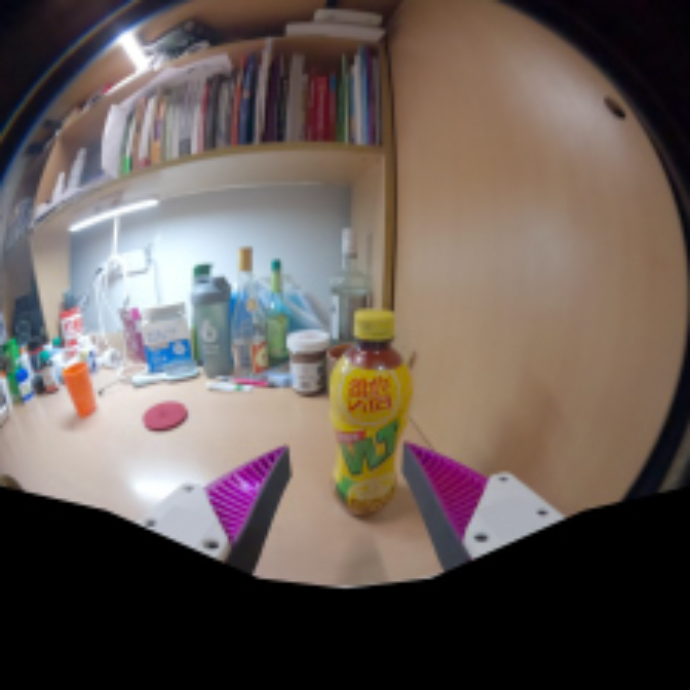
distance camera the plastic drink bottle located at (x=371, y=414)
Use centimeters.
19.8 cm

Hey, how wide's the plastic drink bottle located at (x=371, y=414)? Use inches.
2.3 in

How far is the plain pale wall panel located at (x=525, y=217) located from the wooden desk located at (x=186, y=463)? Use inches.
18.7 in

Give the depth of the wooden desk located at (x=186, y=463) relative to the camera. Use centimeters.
28.8 cm

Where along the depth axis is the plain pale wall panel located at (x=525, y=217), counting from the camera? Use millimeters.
177 mm

